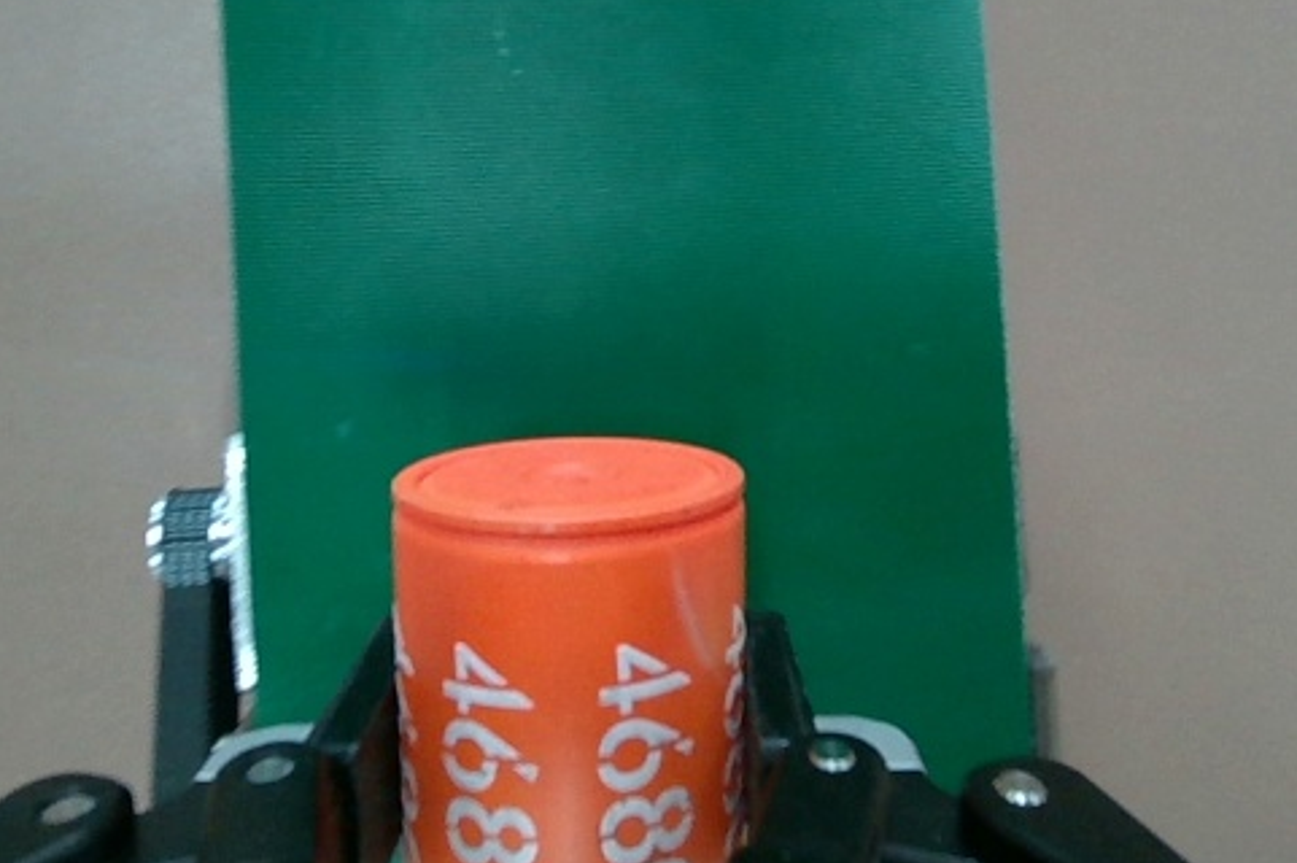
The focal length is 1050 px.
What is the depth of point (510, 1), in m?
0.204
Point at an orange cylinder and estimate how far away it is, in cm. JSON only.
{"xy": [567, 659], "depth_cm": 11.1}
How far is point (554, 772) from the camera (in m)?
0.111
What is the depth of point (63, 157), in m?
0.259
